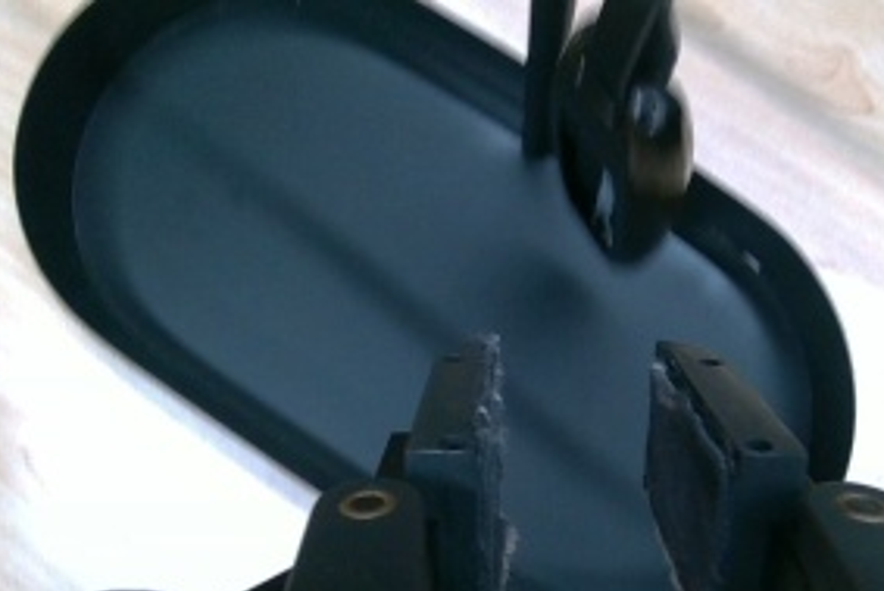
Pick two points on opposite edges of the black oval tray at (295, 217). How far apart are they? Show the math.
Actual size ≈ 14.2 cm
Opposite edges: (308, 476), (520, 147)
Size in pixels = √((520 - 308)² + (476 - 147)²) = 391 px
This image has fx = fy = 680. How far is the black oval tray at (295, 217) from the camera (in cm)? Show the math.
Depth = focal length × actual size / size in pixels = 680 × 14.2 / 391 = 24.7 cm
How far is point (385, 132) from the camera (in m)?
0.25
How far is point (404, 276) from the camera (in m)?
0.25
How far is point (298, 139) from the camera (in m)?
0.25
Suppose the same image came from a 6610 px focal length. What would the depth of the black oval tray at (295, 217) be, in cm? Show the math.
Depth = focal length × actual size / size in pixels = 6610 × 14.2 / 391 = 240.1 cm
